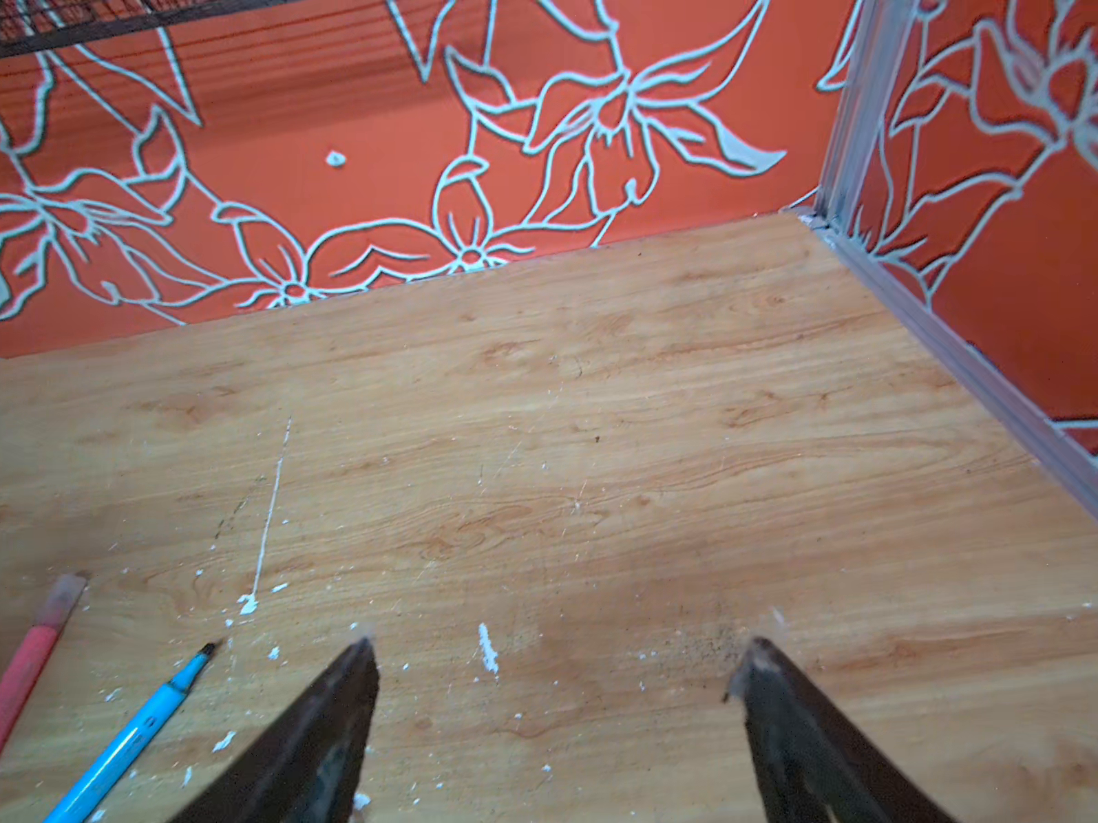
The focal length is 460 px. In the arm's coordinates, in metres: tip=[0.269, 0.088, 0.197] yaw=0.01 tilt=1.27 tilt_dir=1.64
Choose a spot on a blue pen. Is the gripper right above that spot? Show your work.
Blue pen: pixel (118, 758)
Spot straight below the gripper: (627, 799)
Offset right in the image ≈ -0.278 m
Offset up in the image ≈ 0.023 m
Image right, in the arm's axes = (cos(yaw), sin(yaw)) = (cos(0.01), sin(0.01)) = (1.000, 0.010)
Image up, in the arm's axes = (-sin(yaw), cos(yaw)) = (-0.010, 1.000)
Move = offset right × image right + offset up × image up = -0.278 × (1.000, 0.010) + 0.023 × (-0.010, 1.000) = (-0.278, 0.020) m
Goal = tip + move = (0.269, 0.088) + (-0.278, 0.020) = (-0.009, 0.108) m
Length of the move = √((-0.278)² + 0.020²) = 0.279 m
Lined up (within 0.02 m)? 0.279 ≥ 0.02, so no
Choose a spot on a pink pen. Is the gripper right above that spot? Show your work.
Pink pen: pixel (26, 660)
Spot straight below the gripper: (627, 799)
Offset right in the image ≈ -0.380 m
Offset up in the image ≈ 0.075 m
Image right, in the arm's axes = (cos(yaw), sin(yaw)) = (cos(0.01), sin(0.01)) = (1.000, 0.010)
Image up, in the arm's axes = (-sin(yaw), cos(yaw)) = (-0.010, 1.000)
Move = offset right × image right + offset up × image up = -0.380 × (1.000, 0.010) + 0.075 × (-0.010, 1.000) = (-0.381, 0.071) m
Goal = tip + move = (0.269, 0.088) + (-0.381, 0.071) = (-0.112, 0.159) m
Length of the move = √((-0.381)² + 0.071²) = 0.388 m
Lined up (within 0.02 m)? 0.388 ≥ 0.02, so no
